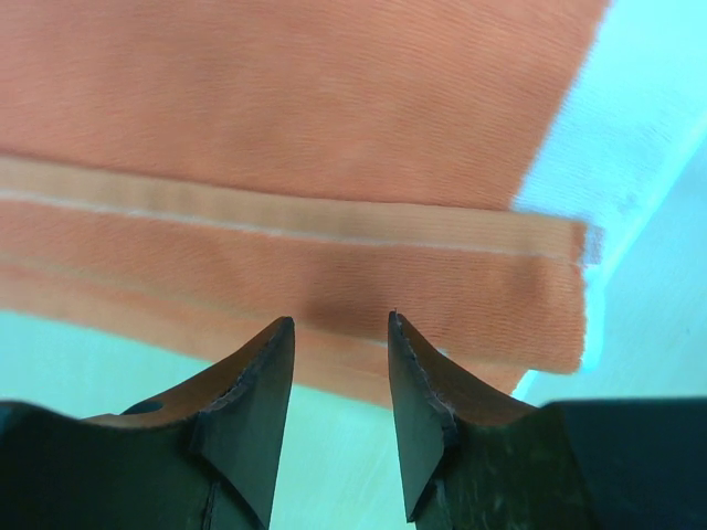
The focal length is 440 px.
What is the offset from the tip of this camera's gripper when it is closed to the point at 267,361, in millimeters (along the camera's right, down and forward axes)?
(-16, 3, -45)

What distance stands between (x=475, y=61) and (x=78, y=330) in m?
0.197

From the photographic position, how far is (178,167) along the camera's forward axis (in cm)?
16.1

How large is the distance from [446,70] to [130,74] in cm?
10.7

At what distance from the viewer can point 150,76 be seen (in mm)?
147

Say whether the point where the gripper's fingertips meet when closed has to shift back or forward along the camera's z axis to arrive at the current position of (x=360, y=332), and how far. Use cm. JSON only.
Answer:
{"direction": "forward", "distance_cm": 4.0}

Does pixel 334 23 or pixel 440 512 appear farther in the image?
pixel 334 23

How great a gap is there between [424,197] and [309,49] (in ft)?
0.214

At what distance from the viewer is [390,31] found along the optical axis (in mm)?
142

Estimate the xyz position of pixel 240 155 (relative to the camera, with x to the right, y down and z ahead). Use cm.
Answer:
(-4.2, -4.1, 15.9)

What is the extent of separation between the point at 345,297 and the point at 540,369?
9.5 cm

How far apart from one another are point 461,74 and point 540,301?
96mm

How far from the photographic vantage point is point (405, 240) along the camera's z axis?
17.1 cm

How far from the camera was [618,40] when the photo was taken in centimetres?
13.8

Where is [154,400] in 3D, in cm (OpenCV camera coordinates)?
(-3.7, 2.4, 8.0)

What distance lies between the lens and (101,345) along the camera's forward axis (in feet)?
0.645

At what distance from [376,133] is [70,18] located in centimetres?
10.6

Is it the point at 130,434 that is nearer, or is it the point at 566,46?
the point at 130,434

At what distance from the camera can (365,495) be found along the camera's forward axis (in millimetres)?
235

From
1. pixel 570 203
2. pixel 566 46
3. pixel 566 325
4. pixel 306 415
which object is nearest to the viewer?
pixel 566 46

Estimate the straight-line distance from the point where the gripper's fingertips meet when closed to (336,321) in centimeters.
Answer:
3.8

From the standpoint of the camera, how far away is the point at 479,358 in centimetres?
19.3

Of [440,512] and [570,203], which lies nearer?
[440,512]

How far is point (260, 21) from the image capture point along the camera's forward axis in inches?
5.55

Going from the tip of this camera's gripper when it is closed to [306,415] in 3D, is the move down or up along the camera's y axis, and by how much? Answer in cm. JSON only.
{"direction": "down", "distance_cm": 5.3}

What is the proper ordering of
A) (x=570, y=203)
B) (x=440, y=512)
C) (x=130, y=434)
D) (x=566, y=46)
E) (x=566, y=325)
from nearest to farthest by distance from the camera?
(x=130, y=434), (x=440, y=512), (x=566, y=46), (x=570, y=203), (x=566, y=325)

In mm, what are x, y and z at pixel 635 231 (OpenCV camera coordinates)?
(109, -14, 169)
